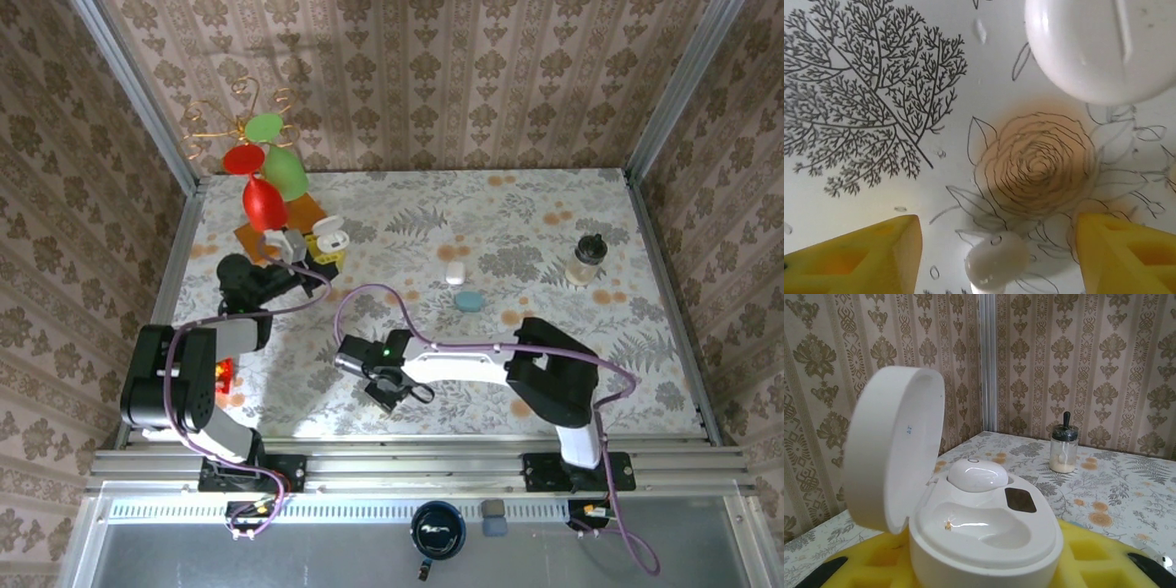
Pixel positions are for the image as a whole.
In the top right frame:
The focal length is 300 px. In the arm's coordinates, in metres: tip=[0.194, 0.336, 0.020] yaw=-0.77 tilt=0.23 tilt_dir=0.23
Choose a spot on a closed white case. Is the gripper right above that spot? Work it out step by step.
Closed white case: pixel (1120, 11)
Where the gripper would land: (996, 212)
Error right in the image ≈ 0.026 m
Error up in the image ≈ 0.062 m
Image right, in the arm's axes = (cos(yaw), sin(yaw)) = (cos(-0.77), sin(-0.77)) = (0.718, -0.696)
Image up, in the arm's axes = (-sin(yaw), cos(yaw)) = (0.696, 0.718)
Move = error right × image right + error up × image up = 0.026 × (0.718, -0.696) + 0.062 × (0.696, 0.718) = (0.062, 0.026) m
Target = tip + move = (0.194, 0.336) + (0.062, 0.026) = (0.256, 0.362) m
Distance to move = √(0.062² + 0.026²) = 0.067 m
Lined up (within 0.02 m)? 0.067 ≥ 0.02, so no
